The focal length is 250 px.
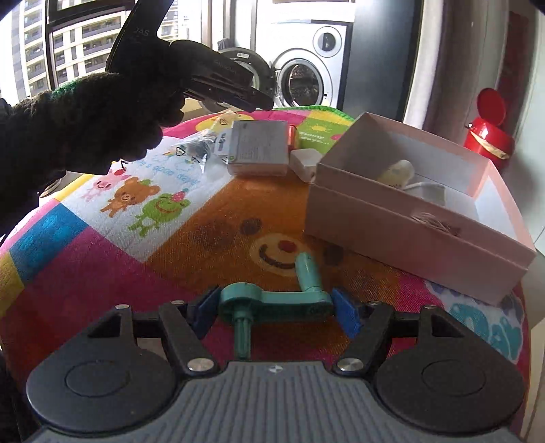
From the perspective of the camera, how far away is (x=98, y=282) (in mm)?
180

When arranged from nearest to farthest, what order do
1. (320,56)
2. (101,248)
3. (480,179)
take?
(101,248) → (480,179) → (320,56)

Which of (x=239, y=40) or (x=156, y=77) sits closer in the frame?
(x=156, y=77)

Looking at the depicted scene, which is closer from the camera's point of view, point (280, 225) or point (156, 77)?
point (156, 77)

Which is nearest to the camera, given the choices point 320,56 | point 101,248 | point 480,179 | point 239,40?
point 101,248

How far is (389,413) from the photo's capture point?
0.138 feet

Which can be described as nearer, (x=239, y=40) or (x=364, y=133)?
(x=364, y=133)

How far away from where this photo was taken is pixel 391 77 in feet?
3.087

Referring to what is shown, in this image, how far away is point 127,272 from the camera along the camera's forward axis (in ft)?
0.631

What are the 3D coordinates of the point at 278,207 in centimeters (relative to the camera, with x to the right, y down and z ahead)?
(0.3, -2.4, 26.4)

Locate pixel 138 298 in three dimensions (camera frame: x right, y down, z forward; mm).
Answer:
(-109, 54, 175)

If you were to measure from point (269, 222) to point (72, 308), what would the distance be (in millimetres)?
204

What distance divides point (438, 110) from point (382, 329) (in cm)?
142.4

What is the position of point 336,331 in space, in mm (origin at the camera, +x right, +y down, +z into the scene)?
(42, 70, 165)

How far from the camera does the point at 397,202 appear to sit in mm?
166

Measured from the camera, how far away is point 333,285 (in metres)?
0.195

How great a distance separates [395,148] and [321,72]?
1158 mm

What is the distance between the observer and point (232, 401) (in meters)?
0.047

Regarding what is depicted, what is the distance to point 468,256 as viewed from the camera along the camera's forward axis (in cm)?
15.4

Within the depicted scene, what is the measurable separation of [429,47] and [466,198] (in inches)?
36.72

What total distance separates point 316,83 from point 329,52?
0.252 metres

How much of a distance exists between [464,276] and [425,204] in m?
0.076

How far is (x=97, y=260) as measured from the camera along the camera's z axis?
0.198 m
